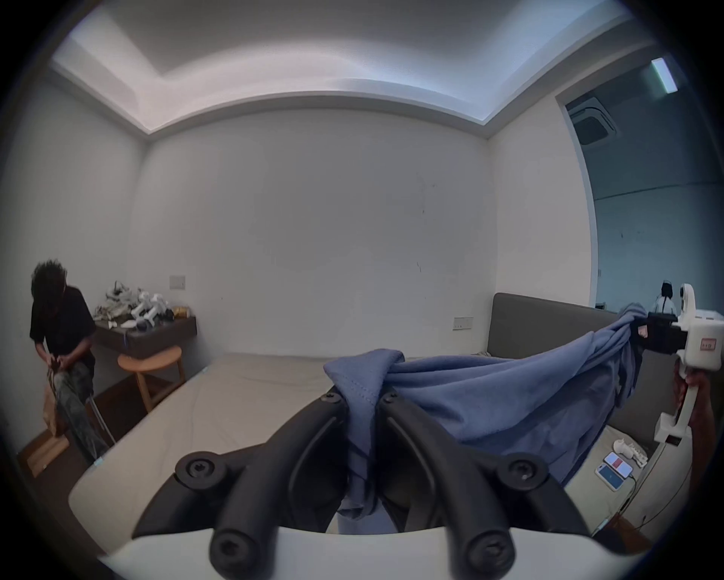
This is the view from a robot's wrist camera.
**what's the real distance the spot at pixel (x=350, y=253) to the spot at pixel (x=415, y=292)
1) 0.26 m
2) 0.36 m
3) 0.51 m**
3) 0.51 m

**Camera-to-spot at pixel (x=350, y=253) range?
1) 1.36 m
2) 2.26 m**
1) 1.36 m

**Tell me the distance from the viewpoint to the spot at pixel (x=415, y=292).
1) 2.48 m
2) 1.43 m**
2) 1.43 m

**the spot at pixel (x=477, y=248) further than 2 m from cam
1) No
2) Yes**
1) No

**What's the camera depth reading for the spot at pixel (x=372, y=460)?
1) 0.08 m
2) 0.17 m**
1) 0.08 m

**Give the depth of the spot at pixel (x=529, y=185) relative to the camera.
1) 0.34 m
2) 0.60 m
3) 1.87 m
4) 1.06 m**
4) 1.06 m

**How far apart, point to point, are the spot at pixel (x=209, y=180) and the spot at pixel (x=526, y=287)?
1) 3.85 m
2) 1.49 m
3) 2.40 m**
3) 2.40 m

